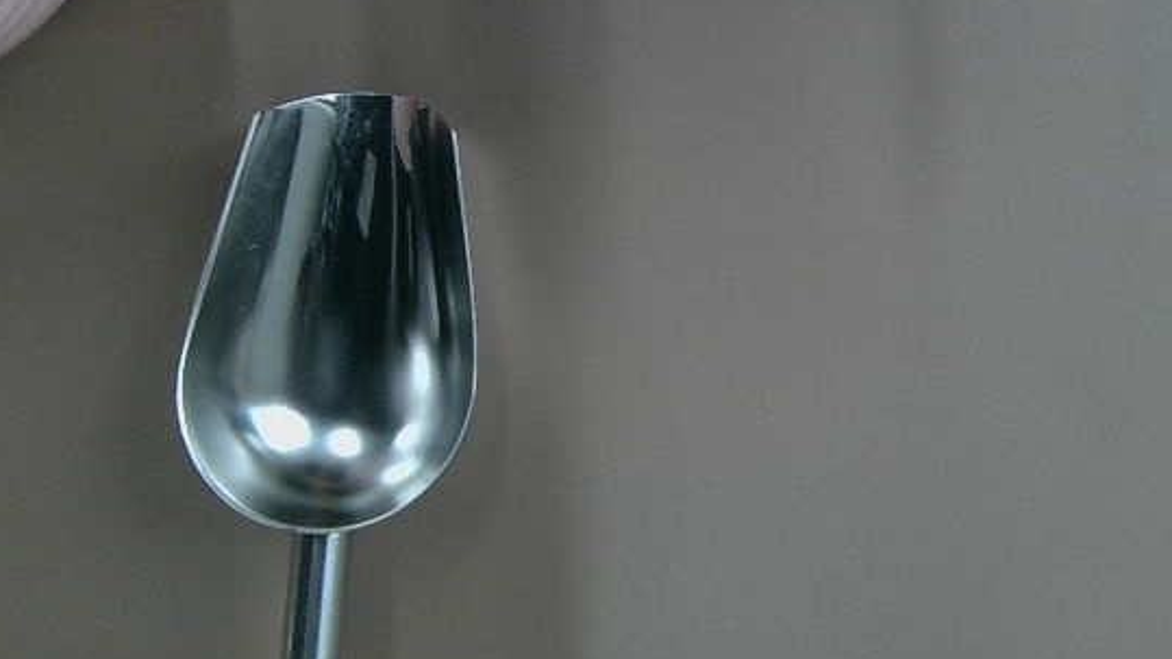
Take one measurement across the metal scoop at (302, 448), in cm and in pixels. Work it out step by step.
Physical size ~ 8.5 cm
Edges: (180, 415), (431, 484)
Size in pixels = sqrt((431 - 180)**2 + (484 - 415)**2) = 260 px
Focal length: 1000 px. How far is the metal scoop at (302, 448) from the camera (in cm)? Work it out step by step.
Depth = focal length * physical size / size in pixels = 1000 * 8.5 / 260 = 32.7 cm
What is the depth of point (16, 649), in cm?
38.0
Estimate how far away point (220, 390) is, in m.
0.332
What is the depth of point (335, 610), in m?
0.337
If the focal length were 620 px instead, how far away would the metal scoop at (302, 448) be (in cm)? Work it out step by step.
Depth = focal length * physical size / size in pixels = 620 * 8.5 / 260 = 20.3 cm
